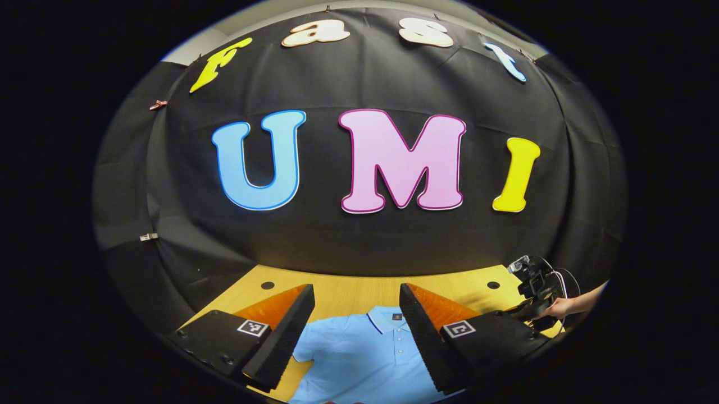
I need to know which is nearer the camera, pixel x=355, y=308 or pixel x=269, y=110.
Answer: For pixel x=355, y=308 versus pixel x=269, y=110, closer to the camera is pixel x=269, y=110.
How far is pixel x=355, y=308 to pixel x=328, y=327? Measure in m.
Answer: As the crow flies, pixel x=355, y=308 to pixel x=328, y=327 is 0.116 m.
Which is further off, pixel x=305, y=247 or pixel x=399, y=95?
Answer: Between pixel x=305, y=247 and pixel x=399, y=95, the object deeper in the scene is pixel x=305, y=247.
